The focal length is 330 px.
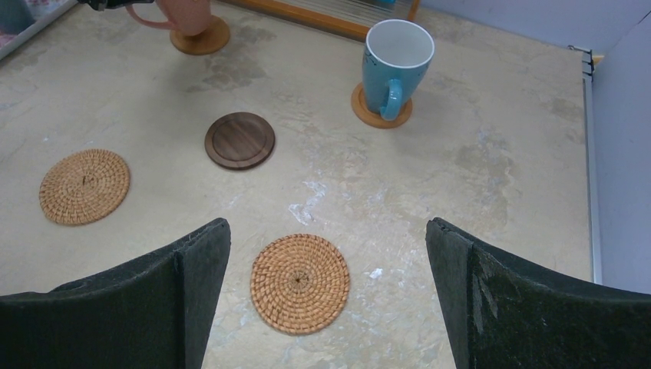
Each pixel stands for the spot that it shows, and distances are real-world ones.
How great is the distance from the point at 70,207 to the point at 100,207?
3.3cm

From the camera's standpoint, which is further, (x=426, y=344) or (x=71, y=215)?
(x=71, y=215)

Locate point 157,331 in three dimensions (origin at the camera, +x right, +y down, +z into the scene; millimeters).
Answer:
(-46, 37, 87)

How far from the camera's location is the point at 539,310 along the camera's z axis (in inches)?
2.72

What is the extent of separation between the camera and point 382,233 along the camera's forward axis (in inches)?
15.64

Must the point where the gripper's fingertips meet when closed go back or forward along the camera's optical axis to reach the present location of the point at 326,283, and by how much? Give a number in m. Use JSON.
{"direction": "forward", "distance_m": 0.211}

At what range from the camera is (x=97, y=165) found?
15.88 inches

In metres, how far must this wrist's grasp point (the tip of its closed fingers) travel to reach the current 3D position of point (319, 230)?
0.245

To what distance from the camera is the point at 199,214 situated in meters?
0.390

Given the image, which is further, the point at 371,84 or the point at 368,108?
the point at 368,108

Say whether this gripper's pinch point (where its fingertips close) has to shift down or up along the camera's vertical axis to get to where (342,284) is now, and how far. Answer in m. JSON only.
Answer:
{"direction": "down", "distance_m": 0.087}

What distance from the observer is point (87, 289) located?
72 millimetres

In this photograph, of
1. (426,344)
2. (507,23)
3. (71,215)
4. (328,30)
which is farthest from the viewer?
(507,23)

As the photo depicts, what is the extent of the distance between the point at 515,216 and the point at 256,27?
0.482 metres

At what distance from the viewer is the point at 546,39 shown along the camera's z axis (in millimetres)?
604

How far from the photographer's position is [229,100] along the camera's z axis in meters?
0.470

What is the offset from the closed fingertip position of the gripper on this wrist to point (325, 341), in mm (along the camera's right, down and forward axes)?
(-4, 139, 189)

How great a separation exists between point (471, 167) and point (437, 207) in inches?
3.25

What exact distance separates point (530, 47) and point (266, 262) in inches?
22.43

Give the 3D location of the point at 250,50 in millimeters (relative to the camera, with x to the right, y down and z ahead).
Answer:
(-126, -218, 518)

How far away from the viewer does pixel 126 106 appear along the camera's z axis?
451 millimetres

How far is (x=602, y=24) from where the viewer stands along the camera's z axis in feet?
1.832

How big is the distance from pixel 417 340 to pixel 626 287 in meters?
0.256

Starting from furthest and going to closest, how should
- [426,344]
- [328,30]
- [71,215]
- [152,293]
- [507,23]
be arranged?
[507,23]
[328,30]
[71,215]
[426,344]
[152,293]

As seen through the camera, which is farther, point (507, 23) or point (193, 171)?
point (507, 23)

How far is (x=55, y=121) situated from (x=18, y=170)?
0.077 meters

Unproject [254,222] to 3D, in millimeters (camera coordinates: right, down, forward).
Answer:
(-90, 38, 391)
